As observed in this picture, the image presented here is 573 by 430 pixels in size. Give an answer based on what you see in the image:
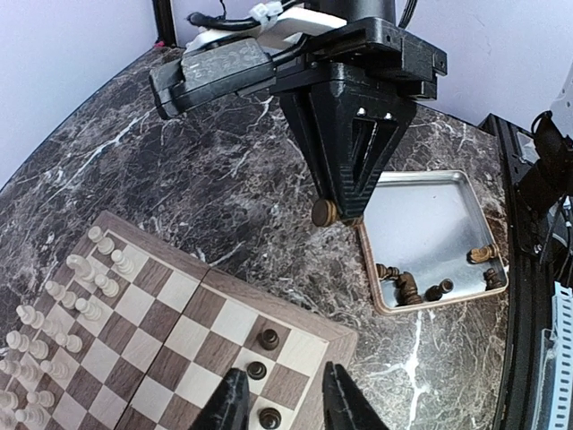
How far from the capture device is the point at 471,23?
0.37 m

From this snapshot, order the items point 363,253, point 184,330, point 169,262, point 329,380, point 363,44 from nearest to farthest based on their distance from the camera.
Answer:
point 329,380 < point 363,44 < point 184,330 < point 169,262 < point 363,253

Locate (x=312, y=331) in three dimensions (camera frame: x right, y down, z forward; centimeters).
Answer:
(2.7, 9.5, 24.1)

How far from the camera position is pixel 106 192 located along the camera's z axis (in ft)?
1.13

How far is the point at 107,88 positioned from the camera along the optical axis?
0.48 metres

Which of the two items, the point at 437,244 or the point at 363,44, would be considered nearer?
the point at 363,44

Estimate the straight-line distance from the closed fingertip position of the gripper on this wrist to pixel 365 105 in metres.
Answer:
0.13

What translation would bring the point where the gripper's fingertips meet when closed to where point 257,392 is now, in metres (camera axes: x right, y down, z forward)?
(-0.019, 0.083, 0.119)

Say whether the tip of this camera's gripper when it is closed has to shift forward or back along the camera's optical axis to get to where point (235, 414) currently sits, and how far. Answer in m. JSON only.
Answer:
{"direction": "back", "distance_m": 0.023}

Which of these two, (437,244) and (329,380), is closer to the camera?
(329,380)

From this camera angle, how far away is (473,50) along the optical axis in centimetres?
40.7

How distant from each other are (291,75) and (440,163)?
0.32 m

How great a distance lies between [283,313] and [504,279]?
0.26 metres

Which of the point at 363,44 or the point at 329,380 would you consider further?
the point at 363,44

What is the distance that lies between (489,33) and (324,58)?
468mm

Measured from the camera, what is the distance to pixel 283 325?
0.797 feet

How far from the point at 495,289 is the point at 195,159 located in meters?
0.39

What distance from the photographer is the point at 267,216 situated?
332mm

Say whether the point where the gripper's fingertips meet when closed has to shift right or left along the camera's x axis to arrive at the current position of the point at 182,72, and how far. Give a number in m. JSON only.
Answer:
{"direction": "left", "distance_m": 0.041}

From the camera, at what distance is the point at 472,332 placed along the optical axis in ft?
0.85

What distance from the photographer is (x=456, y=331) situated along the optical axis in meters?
0.26

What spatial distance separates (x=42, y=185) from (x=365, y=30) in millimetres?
443

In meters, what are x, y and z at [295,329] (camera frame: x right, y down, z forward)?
(0.013, 0.093, 0.241)

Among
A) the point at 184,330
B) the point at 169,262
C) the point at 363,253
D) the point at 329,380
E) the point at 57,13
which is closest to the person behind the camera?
the point at 329,380

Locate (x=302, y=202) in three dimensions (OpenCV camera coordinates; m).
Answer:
(0.026, -0.016, 0.344)

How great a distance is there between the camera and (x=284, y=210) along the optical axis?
0.34 metres

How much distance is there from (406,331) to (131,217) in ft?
1.04
